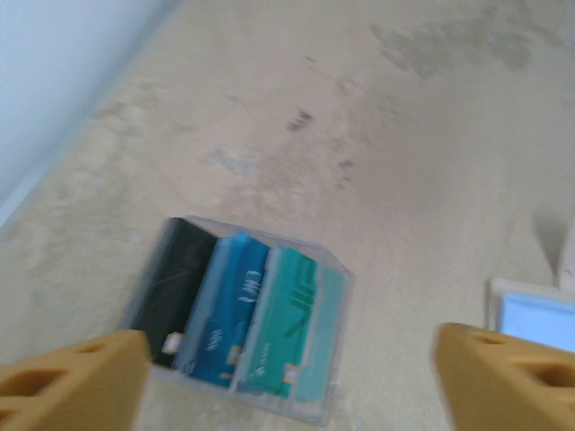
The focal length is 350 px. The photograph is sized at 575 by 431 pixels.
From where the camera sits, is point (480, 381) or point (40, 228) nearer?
point (480, 381)

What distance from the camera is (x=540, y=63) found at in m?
0.339

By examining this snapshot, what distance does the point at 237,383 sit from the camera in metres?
0.197

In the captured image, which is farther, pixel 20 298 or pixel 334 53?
pixel 334 53

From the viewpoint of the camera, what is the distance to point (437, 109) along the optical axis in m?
0.334

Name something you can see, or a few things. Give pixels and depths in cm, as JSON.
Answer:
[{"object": "table", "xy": [404, 162], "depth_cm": 31.1}, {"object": "credit cards", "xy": [243, 314], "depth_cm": 22.2}]

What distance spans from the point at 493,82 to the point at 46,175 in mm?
486

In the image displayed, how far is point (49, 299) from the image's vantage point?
0.309 m

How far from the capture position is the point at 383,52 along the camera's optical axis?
391 millimetres

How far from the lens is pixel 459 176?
0.293 meters

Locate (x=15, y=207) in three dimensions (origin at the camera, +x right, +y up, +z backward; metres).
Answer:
(-0.294, 0.006, -0.380)

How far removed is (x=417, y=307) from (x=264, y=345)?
113 mm

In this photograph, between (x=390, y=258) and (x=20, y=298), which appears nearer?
(x=390, y=258)

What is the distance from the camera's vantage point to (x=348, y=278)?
26.7cm

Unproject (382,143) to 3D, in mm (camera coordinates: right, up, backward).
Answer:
(92, 65, -326)

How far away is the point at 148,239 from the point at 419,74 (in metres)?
0.316

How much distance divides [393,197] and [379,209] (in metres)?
0.017

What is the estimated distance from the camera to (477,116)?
0.321 metres
